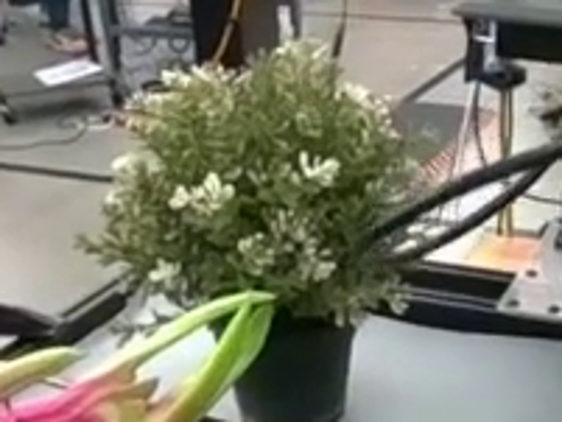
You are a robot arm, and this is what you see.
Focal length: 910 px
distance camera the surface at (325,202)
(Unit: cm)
Its depth is about 46.6 cm.
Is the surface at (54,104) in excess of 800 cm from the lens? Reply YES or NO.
NO
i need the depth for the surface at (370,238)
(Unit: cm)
Depth: 47.0 cm.
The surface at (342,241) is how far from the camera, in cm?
47.1 cm or so.
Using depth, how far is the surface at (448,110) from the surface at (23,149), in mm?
Best guess: 1712 mm.
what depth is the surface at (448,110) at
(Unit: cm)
It's roughly 382.3 cm from the lens.
